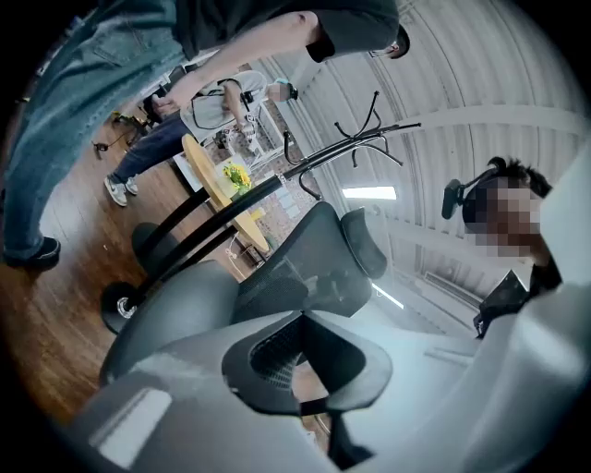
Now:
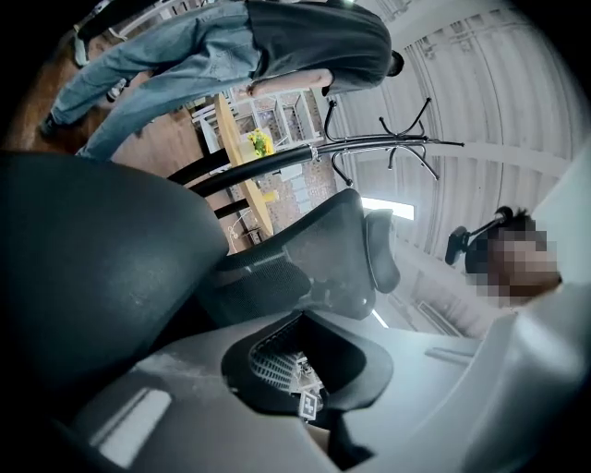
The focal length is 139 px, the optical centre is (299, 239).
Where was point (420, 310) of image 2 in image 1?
[427, 281]
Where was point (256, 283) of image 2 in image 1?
[264, 299]
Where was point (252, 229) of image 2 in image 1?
[248, 245]
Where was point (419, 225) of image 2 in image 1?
[404, 202]
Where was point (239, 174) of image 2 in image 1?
[226, 215]
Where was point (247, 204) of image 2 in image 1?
[236, 230]
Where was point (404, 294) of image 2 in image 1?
[408, 269]
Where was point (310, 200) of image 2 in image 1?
[296, 203]
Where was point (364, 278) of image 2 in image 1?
[354, 271]
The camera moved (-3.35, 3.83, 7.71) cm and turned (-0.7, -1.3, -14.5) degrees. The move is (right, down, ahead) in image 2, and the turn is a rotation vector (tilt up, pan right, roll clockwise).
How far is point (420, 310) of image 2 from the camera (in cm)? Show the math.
Match in image 1: (427, 281)
Lens distortion: too large to triangulate
Depth by eye ~ 178.2 cm
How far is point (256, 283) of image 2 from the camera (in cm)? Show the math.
Match in image 1: (264, 299)
Lens distortion: small
Corrected for the turn = (264, 299) rotated by (0.7, 1.3, 14.5) degrees = (254, 286)
Shift in y = 286 - 283 = 3 px, too small to triangulate
Depth by eye ~ 30.7 cm
